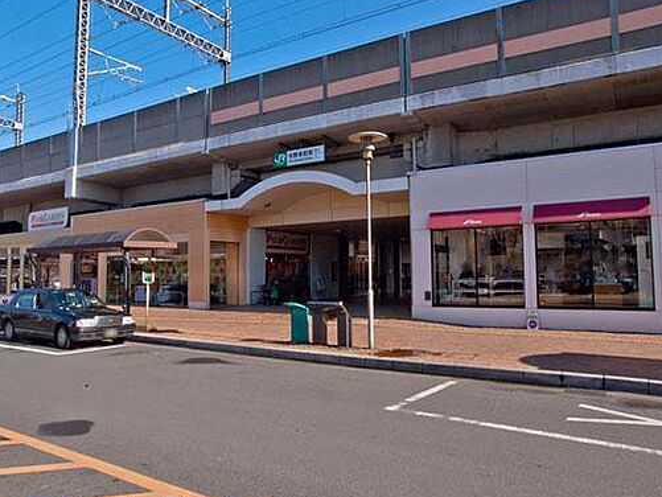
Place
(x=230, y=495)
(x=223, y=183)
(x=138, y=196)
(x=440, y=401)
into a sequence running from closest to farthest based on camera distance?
(x=230, y=495)
(x=440, y=401)
(x=223, y=183)
(x=138, y=196)

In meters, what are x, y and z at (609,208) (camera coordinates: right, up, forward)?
(7.22, 1.05, 14.28)

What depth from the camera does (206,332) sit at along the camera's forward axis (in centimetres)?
1541

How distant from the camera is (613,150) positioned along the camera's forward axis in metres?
14.4

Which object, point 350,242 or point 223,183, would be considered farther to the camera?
point 350,242

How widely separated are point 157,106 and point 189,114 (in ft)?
8.37

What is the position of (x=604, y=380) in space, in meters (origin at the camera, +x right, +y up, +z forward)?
(4.11, -1.97, 8.35)

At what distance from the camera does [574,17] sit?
53.7 feet

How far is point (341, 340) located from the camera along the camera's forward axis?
11913 mm

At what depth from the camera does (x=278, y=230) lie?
27387mm

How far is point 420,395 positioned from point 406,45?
582 inches

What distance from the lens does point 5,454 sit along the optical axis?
538cm

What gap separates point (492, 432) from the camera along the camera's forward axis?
6028 mm

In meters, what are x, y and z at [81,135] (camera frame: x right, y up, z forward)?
(-13.68, 6.21, 30.82)

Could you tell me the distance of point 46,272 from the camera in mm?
32124

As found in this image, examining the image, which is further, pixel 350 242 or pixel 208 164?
pixel 350 242

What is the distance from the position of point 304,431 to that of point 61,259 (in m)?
28.9

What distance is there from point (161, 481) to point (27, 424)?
2762mm

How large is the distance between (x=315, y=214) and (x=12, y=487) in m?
20.5

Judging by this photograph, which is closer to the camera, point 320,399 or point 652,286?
point 320,399

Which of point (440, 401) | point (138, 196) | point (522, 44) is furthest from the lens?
point (138, 196)

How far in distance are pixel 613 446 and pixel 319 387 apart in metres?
4.21

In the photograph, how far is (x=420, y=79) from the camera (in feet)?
62.3
